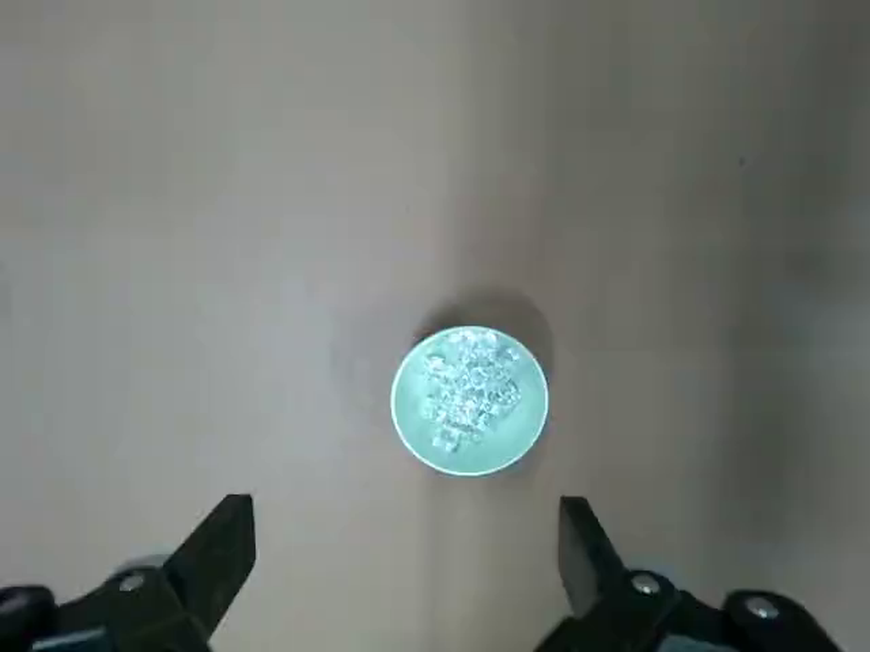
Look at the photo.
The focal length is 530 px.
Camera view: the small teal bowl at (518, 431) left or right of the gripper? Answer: Right, as far as I can tell.
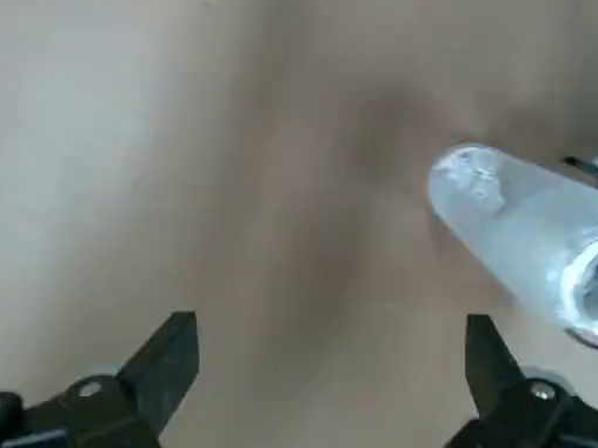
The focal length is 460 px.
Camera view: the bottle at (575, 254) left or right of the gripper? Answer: Right, as far as I can tell.
